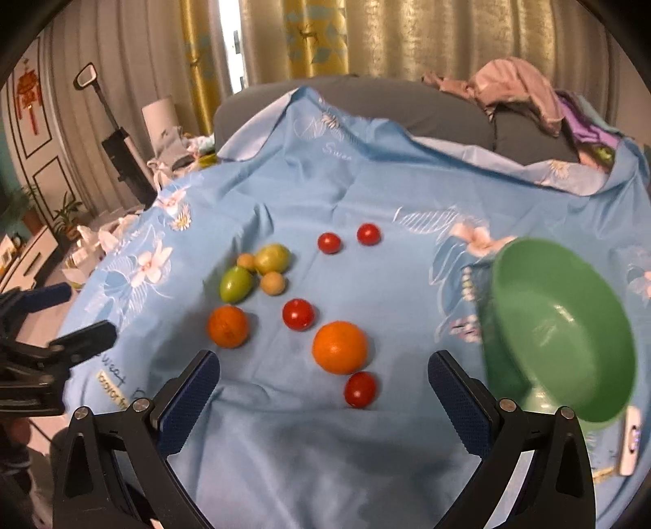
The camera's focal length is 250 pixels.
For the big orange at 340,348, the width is 0.04m.
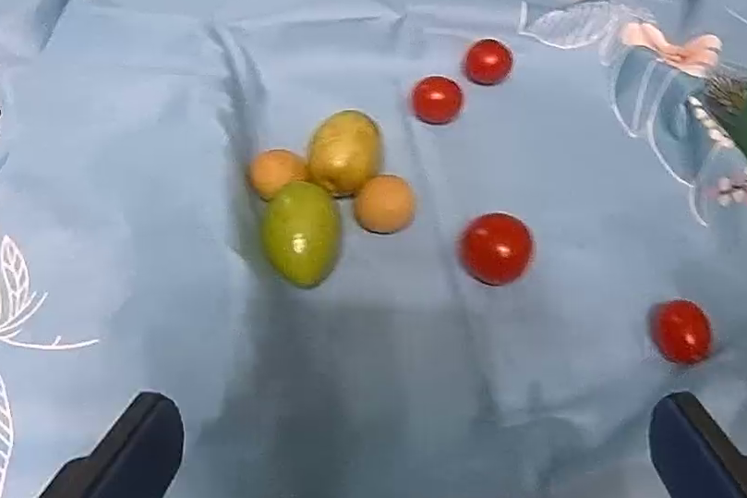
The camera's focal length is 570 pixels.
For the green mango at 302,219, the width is 0.03m.
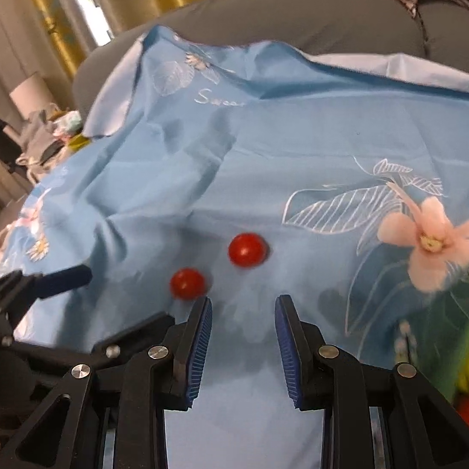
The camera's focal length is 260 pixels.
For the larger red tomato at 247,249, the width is 0.03m.
